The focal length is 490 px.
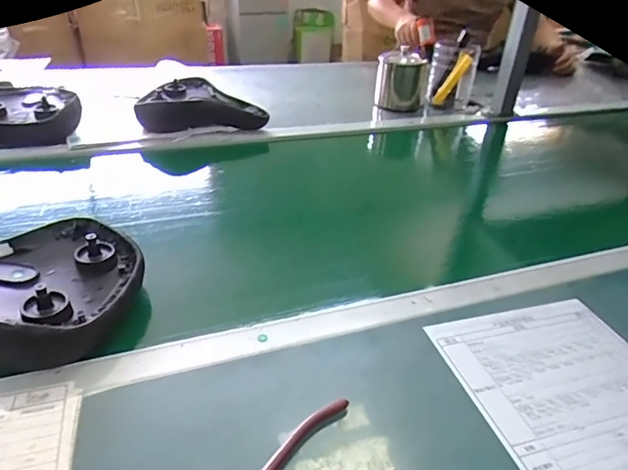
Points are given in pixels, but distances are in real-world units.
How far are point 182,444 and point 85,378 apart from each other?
109mm

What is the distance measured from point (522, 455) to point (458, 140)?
934 millimetres

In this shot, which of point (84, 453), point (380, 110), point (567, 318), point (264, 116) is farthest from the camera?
point (380, 110)

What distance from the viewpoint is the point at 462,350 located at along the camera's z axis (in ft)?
1.656

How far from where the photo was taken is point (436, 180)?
51.60 inches

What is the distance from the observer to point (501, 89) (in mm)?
1124

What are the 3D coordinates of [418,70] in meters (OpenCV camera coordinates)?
(0.235, -0.372, 1.097)

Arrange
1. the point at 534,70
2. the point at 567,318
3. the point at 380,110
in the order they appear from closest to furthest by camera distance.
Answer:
the point at 567,318, the point at 380,110, the point at 534,70

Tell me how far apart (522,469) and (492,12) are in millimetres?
1808

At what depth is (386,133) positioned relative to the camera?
4.055 feet

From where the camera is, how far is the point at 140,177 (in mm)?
1431

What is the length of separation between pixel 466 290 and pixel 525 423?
18.9 cm

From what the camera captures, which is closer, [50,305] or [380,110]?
[50,305]

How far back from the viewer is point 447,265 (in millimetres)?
1435

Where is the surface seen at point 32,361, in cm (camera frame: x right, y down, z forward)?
(-25.3, 11.5, 43.9)

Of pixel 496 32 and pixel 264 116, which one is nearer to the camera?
pixel 264 116

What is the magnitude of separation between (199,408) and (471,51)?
1.015 metres

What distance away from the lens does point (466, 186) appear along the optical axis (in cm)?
128.0

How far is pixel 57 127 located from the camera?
0.890 metres

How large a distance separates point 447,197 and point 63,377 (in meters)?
1.076

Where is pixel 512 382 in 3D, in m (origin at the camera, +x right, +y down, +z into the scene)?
(0.193, 0.143, 0.473)

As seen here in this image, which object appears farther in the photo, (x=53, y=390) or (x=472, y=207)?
(x=472, y=207)

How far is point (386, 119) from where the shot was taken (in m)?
1.204
